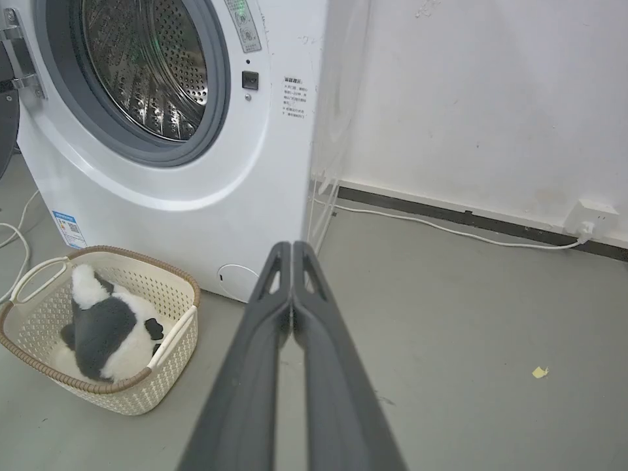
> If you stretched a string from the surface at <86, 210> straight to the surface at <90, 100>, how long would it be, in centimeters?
24.0 cm
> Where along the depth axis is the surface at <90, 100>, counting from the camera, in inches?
21.2 in
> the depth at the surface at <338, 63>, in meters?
0.456 m
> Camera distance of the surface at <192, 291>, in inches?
22.5 in
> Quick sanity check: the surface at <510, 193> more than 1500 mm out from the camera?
No
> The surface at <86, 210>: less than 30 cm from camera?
No
